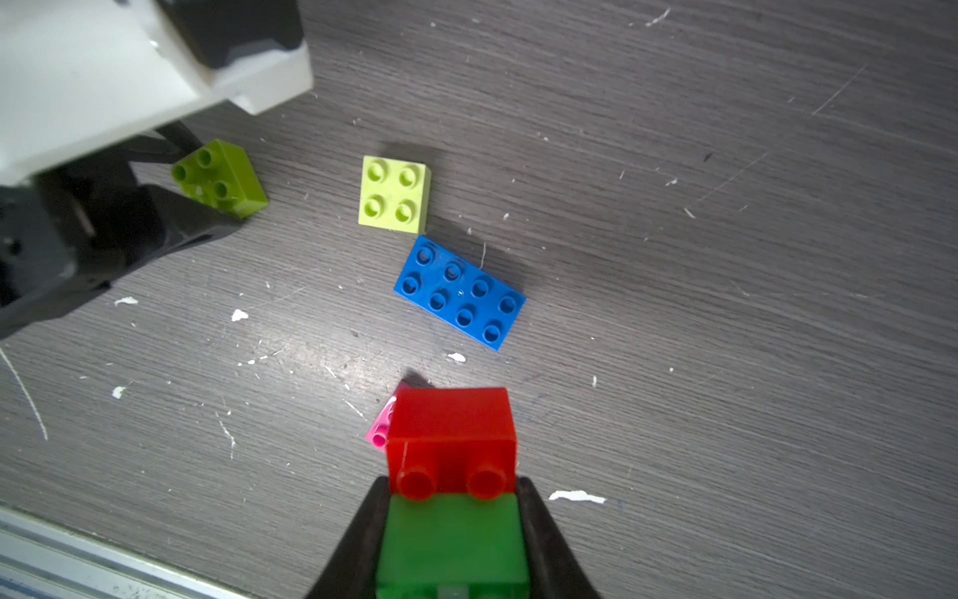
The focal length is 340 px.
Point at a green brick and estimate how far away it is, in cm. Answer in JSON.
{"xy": [451, 540], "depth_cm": 7.1}
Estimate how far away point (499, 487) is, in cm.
7.6
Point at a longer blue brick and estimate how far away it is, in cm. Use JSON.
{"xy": [459, 291], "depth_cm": 17.4}
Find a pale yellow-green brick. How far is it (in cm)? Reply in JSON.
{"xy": [395, 193], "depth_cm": 16.8}
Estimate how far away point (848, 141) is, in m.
0.16
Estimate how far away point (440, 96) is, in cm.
17.8
